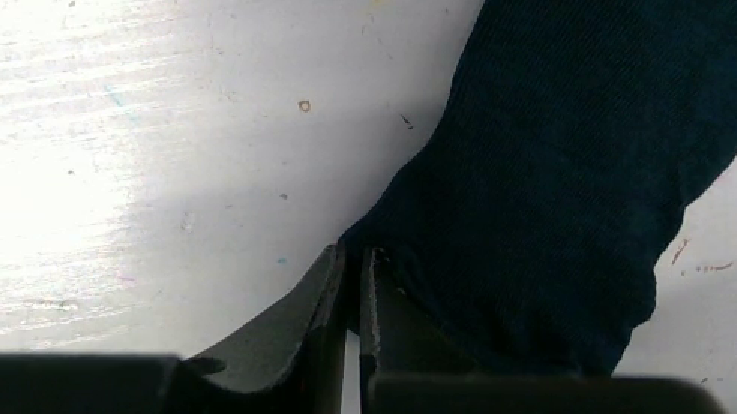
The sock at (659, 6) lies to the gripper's right.
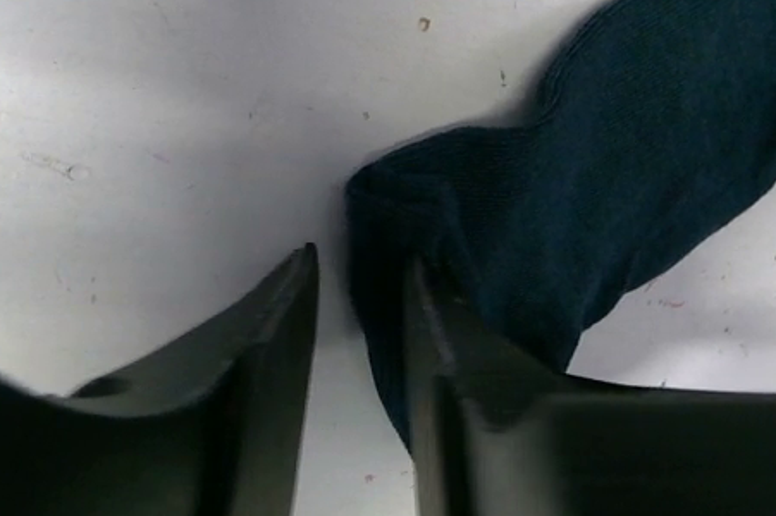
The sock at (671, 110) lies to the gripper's right.
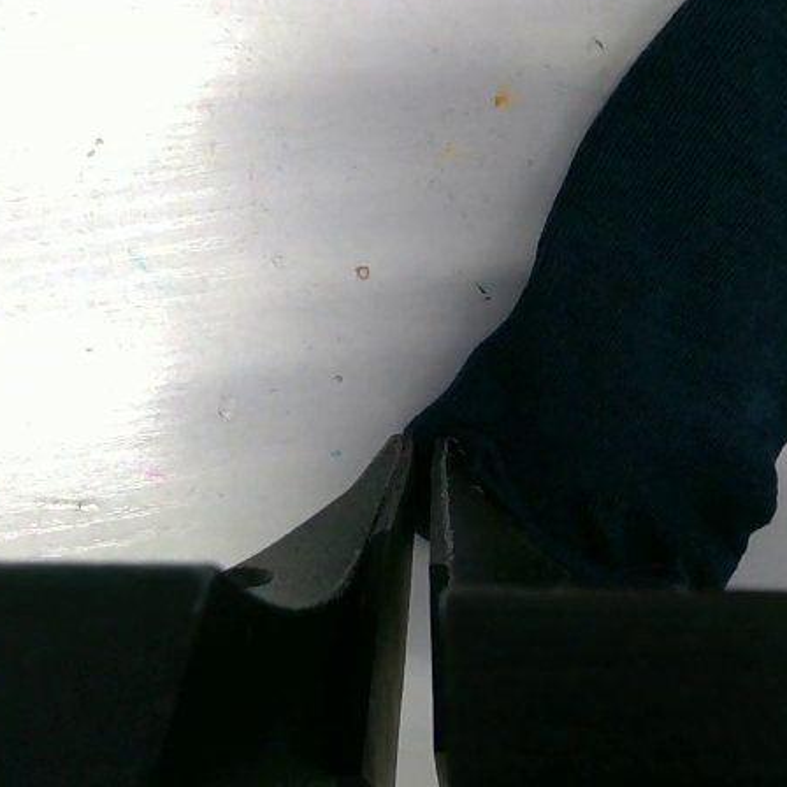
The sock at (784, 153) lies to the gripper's right.
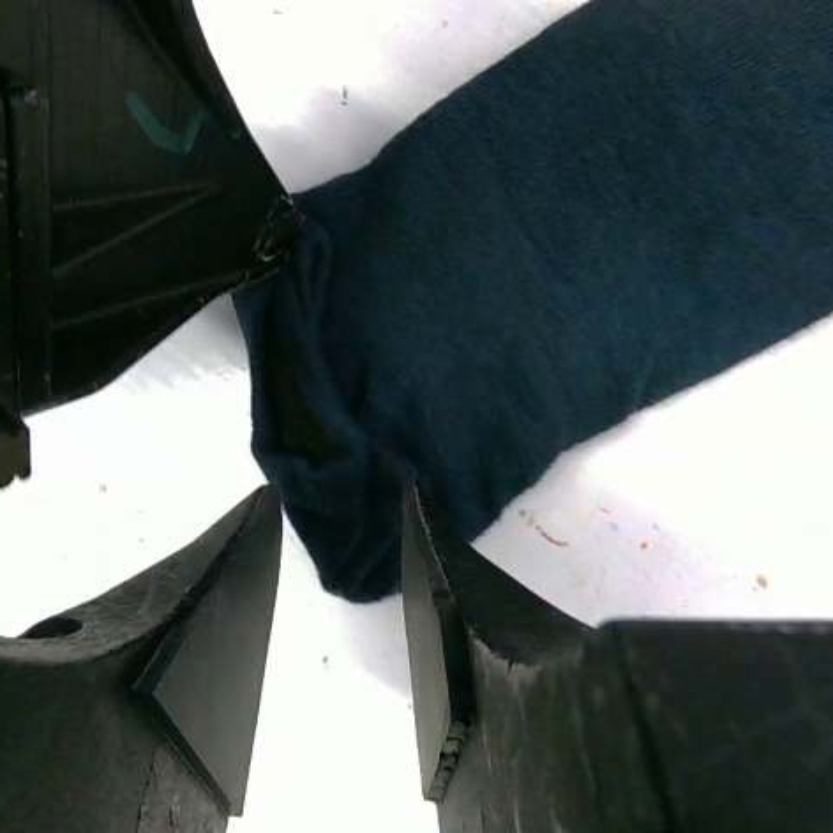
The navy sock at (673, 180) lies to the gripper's right.
